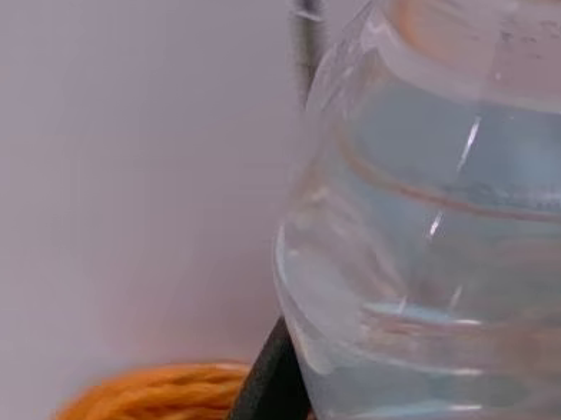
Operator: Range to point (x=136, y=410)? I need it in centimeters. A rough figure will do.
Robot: 30 cm
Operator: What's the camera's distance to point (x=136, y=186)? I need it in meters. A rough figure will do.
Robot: 0.28 m
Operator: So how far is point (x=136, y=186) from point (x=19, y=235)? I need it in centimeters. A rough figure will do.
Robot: 4 cm
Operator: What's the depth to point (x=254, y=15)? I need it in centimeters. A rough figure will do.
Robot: 24 cm
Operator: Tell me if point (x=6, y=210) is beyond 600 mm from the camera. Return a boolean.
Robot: false
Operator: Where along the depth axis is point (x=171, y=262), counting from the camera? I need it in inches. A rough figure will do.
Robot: 12 in
